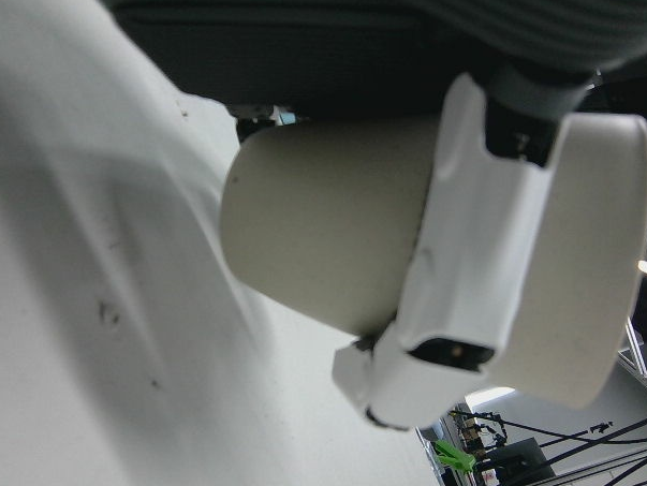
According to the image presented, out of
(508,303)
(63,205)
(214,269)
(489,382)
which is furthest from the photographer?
(214,269)

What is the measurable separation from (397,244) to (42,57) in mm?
116

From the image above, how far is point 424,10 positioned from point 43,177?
0.326 feet

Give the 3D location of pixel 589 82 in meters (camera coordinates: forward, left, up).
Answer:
(0.072, -0.038, 0.023)

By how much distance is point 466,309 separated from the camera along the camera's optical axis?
3.16 inches

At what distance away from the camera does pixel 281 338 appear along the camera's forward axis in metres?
0.25

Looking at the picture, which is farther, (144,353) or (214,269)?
(214,269)

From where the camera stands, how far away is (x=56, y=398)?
0.10 meters

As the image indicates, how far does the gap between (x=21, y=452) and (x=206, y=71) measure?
77mm

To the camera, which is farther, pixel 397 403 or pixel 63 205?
pixel 63 205

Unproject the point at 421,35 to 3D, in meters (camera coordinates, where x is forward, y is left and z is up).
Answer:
(0.078, -0.015, 0.033)

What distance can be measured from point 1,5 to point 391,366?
0.452ft

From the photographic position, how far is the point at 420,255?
85mm

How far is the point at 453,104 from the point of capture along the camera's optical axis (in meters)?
0.08

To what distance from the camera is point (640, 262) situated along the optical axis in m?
0.09

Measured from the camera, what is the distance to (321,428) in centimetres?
25.5

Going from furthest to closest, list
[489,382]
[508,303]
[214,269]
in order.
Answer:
[214,269], [489,382], [508,303]

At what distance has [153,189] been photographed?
177 millimetres

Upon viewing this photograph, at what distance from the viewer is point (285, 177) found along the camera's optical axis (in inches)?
4.60

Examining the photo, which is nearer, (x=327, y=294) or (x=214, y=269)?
(x=327, y=294)

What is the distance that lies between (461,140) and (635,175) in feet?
0.13

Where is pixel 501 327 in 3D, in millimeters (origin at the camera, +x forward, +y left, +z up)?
(82, -29, -14)

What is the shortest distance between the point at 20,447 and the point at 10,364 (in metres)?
0.01
